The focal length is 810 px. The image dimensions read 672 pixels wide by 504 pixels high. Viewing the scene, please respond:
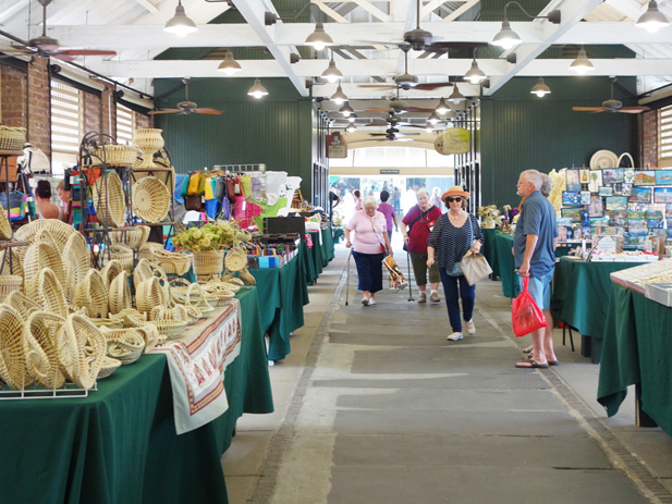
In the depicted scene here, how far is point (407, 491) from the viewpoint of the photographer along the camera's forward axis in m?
3.60

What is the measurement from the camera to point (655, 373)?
402 cm

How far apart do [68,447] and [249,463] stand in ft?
6.61

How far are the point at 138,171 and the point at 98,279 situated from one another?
196 cm

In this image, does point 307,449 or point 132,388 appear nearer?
point 132,388

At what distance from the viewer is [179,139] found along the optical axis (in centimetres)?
1806

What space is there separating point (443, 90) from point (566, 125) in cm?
276

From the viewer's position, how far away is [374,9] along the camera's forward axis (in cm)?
1310

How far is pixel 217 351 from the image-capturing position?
347cm

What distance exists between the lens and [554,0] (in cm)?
987

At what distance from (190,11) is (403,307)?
8.25 meters

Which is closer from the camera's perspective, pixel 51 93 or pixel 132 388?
pixel 132 388

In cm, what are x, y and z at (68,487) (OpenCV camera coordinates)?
(-68, 60, 212)

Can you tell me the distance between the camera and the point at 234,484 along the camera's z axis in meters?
3.71

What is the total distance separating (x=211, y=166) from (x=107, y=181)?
1413 cm

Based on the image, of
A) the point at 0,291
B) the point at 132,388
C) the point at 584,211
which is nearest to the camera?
the point at 132,388

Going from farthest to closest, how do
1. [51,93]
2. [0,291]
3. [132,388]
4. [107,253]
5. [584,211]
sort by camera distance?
[51,93] → [584,211] → [107,253] → [0,291] → [132,388]

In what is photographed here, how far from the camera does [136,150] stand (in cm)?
452

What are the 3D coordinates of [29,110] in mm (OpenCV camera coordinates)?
(-4302, -1994, 11708)

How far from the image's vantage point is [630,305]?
14.6 feet

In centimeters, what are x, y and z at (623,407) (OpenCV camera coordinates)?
(178, 96, 494)

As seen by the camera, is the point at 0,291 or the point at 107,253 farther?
the point at 107,253

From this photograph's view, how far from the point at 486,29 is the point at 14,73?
21.3 feet
